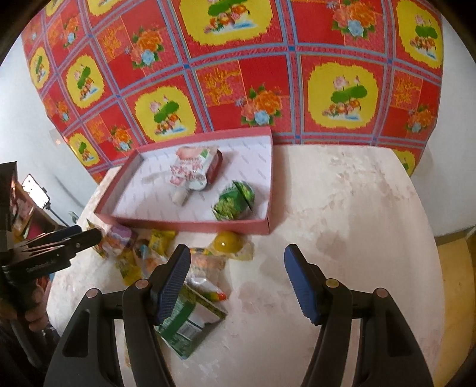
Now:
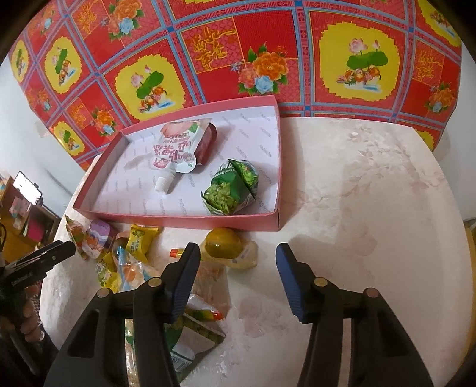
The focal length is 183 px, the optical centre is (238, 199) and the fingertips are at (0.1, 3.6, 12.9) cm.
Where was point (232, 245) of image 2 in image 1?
[234, 243]
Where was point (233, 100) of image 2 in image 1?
[237, 130]
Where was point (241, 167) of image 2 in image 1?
[242, 187]
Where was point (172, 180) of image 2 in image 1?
[186, 195]
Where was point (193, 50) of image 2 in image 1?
[205, 86]
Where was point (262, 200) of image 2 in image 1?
[257, 211]
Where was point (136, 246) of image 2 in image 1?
[158, 245]
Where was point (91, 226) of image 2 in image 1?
[112, 229]
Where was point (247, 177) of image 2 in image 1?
[247, 195]
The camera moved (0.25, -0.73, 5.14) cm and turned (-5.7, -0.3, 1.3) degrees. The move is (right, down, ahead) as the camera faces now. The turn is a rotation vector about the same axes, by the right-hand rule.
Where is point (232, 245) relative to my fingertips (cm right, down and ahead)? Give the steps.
Match in image 1: (234, 243)
Lens distortion: small
With the camera's turn undone = (234, 243) rotated by (5.7, 0.3, -1.3) degrees = (236, 224)
Disparity in y = 224 - 245 = -21 px
Pixels from centre = 224 - 199 = 25 px
Depth = (focal length · move down - pixels from centre · move ahead) / disparity = (183 · (-0.73) - 25 · 5.14) / (-21) = (-133.59 - 128.5) / (-21) = -262.09 / (-21) = 12.5 cm
Right of the camera = (x - centre x) · depth / focal length = (232 - 238) · 12.5 / 183 = -0.4 cm
Down from the camera = (y - centre y) · depth / focal length = (245 - 199) · 12.5 / 183 = 3.1 cm
Offset = (right, down, depth) - fingertips = (-0.4, 3.1, 12.5) - (0.1, 3.6, 12.9) = (-0.5, -0.5, -0.4) cm
Would the fingertips close on that exact spot? yes
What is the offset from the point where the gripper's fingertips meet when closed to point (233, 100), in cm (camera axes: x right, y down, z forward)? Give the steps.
Match in image 1: (237, 130)
Lens distortion: too large to triangulate
Estimated depth ≈ 21.9 cm
Right of the camera ≈ -0.6 cm
Down from the camera ≈ -13.2 cm
Offset = (right, down, depth) - fingertips = (-0.6, -13.2, 21.9) - (0.1, 3.6, 12.9) = (-0.7, -16.8, 9.0) cm
Would the fingertips close on that exact spot? no
